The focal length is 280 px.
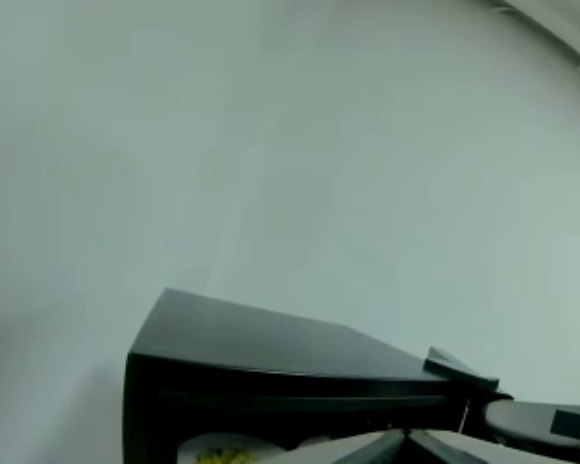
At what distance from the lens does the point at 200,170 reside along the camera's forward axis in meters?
0.99

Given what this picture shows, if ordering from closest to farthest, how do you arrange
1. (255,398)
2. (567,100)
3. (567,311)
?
(255,398)
(567,311)
(567,100)

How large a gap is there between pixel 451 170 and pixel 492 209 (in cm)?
22.5

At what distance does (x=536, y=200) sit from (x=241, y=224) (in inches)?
46.02

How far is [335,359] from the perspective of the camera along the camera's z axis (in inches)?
10.49

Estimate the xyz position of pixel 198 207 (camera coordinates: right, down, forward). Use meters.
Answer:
(-0.296, -0.081, 0.971)

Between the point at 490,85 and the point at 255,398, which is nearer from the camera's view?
the point at 255,398

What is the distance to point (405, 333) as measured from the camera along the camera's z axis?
86.1cm

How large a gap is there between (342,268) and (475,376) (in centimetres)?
66.7

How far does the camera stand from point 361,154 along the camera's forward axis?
0.98 meters

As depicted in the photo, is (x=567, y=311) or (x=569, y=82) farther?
(x=569, y=82)

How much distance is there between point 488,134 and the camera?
947mm

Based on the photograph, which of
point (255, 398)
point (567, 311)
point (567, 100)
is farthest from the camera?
point (567, 100)

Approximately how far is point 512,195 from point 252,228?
100.5 centimetres

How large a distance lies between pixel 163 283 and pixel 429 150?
1.02m

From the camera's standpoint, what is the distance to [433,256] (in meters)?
0.89

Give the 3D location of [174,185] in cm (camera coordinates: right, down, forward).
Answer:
(-36.7, -15.0, 94.7)

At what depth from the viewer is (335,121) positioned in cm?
100.5

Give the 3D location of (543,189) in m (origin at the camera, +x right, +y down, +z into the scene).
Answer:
(1.045, -0.249, 0.881)

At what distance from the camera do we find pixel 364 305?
893 mm

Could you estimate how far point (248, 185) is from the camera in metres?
0.99

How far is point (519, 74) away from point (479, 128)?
1.466 feet

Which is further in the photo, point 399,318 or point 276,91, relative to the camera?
point 276,91
